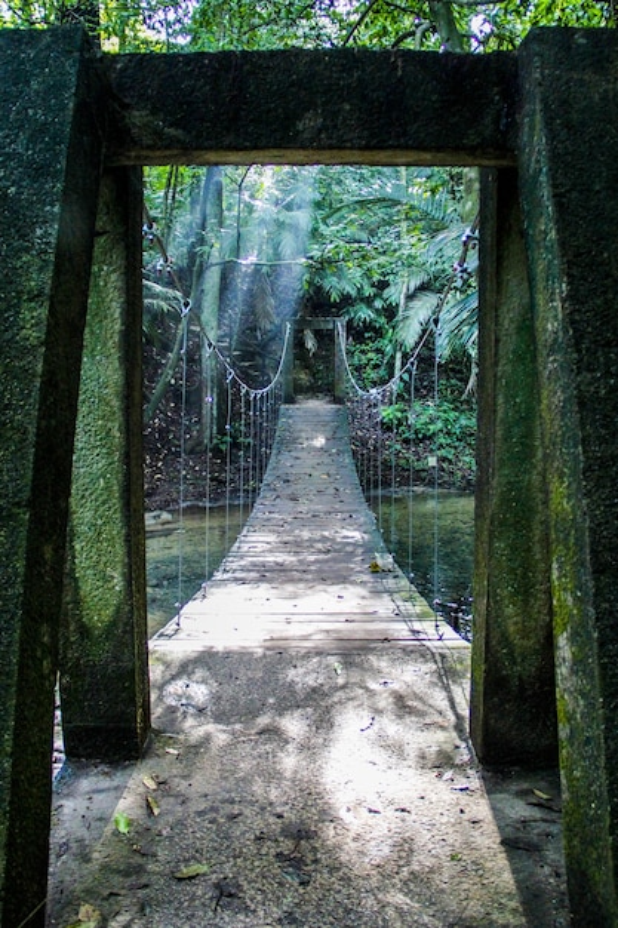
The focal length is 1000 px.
- whats closer to the camera the stone lintel beam at 313,108 or the bridge support post at 512,503
Reply in plain English.
- The stone lintel beam is the nearer one.
- i wonder if the bridge support post at 512,503 is wider than 0.42 ft
Answer yes or no.
- yes
- how long is the thing, the stone lintel beam at 313,108
Reply in plain English.
- About 4.0 ft.
- Estimate the true distance between the stone lintel beam at 313,108 and the bridge support post at 512,503. Reply in plain English.
- Best guess: 5.1 ft.
